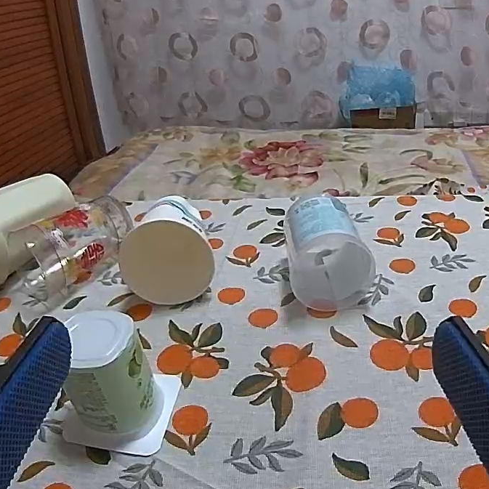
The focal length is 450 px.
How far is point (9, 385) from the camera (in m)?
0.076
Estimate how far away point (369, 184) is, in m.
1.124
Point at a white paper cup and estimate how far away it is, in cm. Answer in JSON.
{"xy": [166, 253], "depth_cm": 32.0}
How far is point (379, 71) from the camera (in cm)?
203.8
